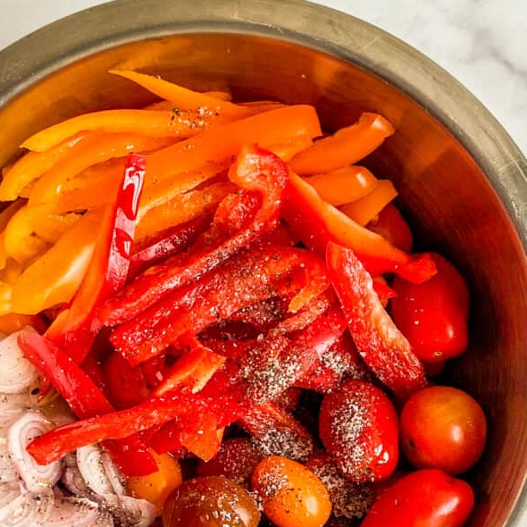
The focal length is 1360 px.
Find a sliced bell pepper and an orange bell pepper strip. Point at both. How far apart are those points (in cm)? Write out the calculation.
Sliced bell pepper: at (220, 297), depth: about 48.3 cm
Orange bell pepper strip: at (123, 126), depth: about 48.8 cm
Difference across the image: about 7.0 cm
Depth difference = 48.8 - 48.3 = 0.5 cm
Straight-line distance = sqrt(difference across the image^2 + depth difference^2) = sqrt(7.0^2 + 0.5^2) = 7.0 cm
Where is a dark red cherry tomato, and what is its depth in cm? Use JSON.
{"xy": [411, 525], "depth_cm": 47.6}
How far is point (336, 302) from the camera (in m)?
0.492
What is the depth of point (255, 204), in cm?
48.0
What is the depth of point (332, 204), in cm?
49.3
